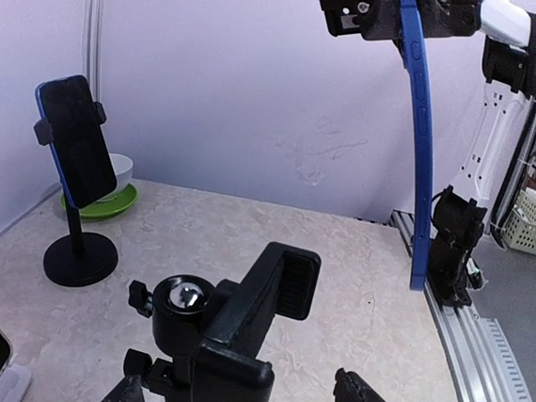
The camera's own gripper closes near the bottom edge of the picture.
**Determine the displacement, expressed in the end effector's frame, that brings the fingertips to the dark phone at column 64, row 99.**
In the tool frame, the offset from the fingertips to the dark phone at column 64, row 99 is 7.3 inches to the left, 2.9 inches up and 11.0 inches forward.

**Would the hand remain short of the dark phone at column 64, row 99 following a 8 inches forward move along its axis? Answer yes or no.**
yes

